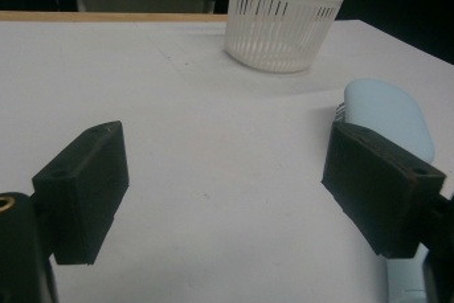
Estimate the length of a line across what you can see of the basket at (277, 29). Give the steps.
Physical size ≈ 12.3 cm
Opposite edges: (225, 36), (324, 36)
Apparent size = 324 − 225 = 99 px
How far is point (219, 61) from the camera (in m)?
0.360
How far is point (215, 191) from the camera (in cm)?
19.9
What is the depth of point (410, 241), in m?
0.078
